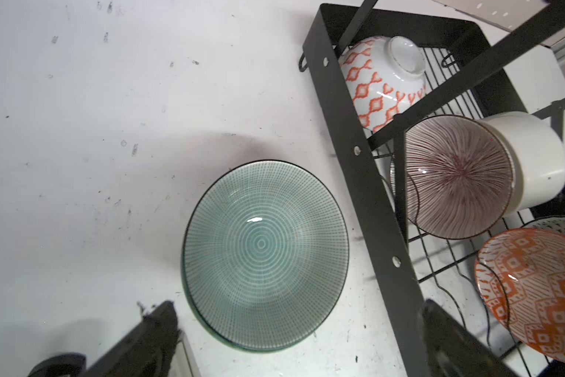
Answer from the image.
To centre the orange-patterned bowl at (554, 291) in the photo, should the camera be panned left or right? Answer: Right
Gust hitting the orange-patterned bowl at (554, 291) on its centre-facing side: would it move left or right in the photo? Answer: Right
